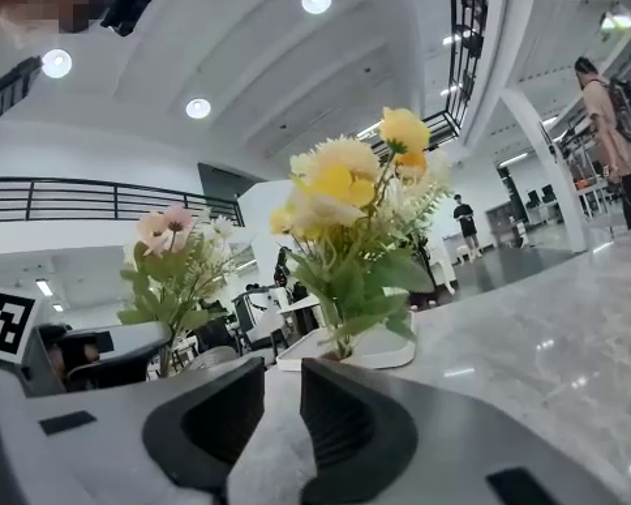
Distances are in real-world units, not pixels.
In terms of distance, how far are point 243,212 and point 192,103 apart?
272.0 centimetres

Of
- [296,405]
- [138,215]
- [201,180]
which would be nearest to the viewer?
[296,405]

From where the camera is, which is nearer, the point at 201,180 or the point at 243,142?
the point at 201,180

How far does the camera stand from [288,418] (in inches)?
10.18

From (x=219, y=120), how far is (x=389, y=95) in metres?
5.367

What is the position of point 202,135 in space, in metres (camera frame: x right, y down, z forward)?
(-2.955, -3.250, 4.370)

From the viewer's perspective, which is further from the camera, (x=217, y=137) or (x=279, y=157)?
(x=279, y=157)

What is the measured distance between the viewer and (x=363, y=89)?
5.084 metres

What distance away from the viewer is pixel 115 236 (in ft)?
7.194

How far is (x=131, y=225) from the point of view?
244.9 centimetres

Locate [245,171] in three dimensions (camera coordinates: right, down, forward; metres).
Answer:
(-2.084, -2.510, 5.558)

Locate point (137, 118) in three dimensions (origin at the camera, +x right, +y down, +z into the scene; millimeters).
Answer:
(-3822, -3096, 2838)

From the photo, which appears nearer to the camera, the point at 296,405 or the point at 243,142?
the point at 296,405

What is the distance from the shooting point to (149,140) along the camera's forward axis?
309.6cm

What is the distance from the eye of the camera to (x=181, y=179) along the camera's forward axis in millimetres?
3688

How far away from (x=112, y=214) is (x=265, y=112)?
482.3 cm

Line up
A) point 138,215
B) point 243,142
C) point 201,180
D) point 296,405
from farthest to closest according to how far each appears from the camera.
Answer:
point 243,142 > point 201,180 > point 138,215 > point 296,405

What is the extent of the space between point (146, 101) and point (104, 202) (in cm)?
269.7

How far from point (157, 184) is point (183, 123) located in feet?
6.955

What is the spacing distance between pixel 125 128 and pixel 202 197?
2.377m

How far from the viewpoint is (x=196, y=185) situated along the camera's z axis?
13.102 feet

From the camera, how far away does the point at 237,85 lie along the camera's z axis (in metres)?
3.779

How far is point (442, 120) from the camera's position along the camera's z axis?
4.110 meters
